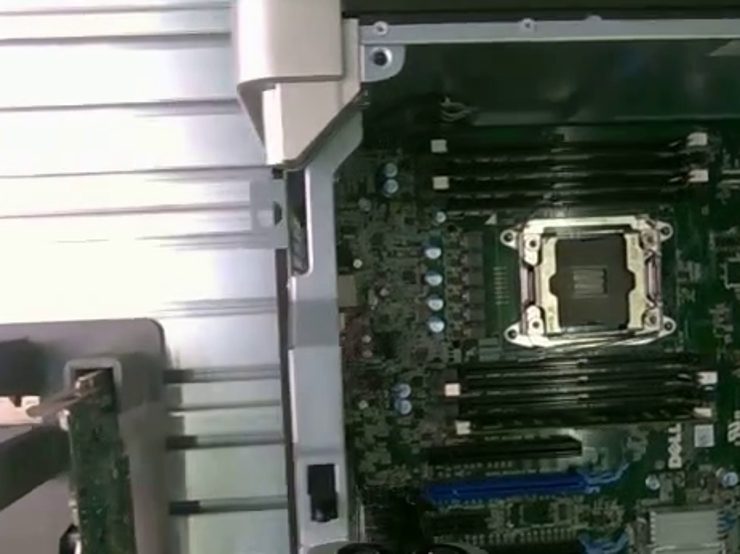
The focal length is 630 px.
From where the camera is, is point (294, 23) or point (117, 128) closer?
point (294, 23)

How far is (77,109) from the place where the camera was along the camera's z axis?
373mm

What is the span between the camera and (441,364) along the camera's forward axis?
0.360 meters

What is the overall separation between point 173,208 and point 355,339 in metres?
0.134

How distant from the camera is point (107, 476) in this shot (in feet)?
1.023

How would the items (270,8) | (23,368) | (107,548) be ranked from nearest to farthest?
1. (270,8)
2. (107,548)
3. (23,368)

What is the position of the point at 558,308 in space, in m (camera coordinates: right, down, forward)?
(0.109, 0.019, 0.363)

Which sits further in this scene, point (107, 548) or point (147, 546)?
point (147, 546)

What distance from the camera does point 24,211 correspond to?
0.370m

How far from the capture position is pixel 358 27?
21.4cm

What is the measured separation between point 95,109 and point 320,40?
22.0cm

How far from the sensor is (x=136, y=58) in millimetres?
375

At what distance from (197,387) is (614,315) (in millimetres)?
249

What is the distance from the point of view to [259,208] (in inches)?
8.83

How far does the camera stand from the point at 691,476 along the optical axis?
0.367m

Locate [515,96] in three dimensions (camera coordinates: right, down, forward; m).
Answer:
(0.071, -0.087, 0.311)

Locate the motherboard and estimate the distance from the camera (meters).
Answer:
[572,404], 0.363 meters

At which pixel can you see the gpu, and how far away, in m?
(104,492), 0.306 m

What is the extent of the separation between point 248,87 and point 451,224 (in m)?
0.174
